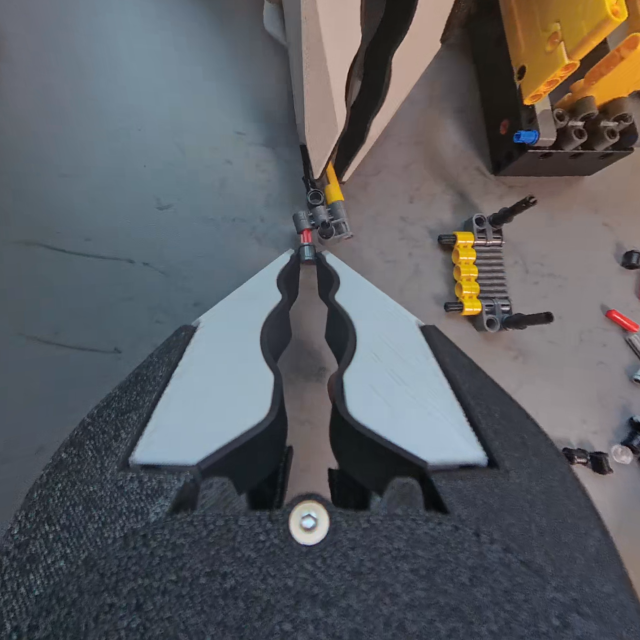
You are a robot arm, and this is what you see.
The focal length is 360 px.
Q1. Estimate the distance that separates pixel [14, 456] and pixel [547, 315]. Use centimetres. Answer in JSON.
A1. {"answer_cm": 20.8}

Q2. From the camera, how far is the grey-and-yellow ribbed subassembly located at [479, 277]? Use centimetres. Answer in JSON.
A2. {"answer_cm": 16.8}

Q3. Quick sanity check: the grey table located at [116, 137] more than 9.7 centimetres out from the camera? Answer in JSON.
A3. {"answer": true}

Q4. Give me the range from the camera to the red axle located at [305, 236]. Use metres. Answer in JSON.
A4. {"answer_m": 0.150}

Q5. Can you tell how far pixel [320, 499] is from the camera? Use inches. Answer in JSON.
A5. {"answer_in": 5.8}

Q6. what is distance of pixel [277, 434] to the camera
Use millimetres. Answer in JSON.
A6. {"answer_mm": 75}

